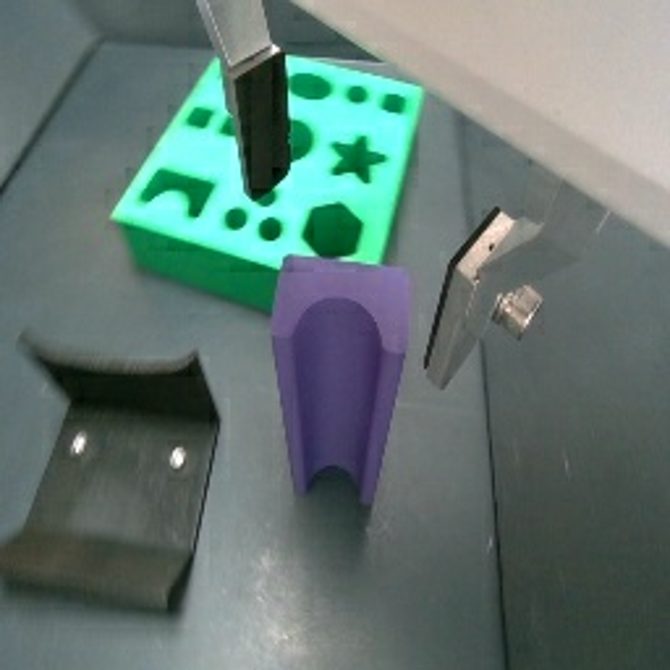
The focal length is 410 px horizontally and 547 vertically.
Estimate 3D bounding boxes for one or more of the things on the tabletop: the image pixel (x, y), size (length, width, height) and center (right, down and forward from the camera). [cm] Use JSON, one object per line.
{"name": "purple arch block", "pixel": [338, 328], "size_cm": [5.7, 3.7, 15.0], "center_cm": [0.2, 3.3, 24.1]}

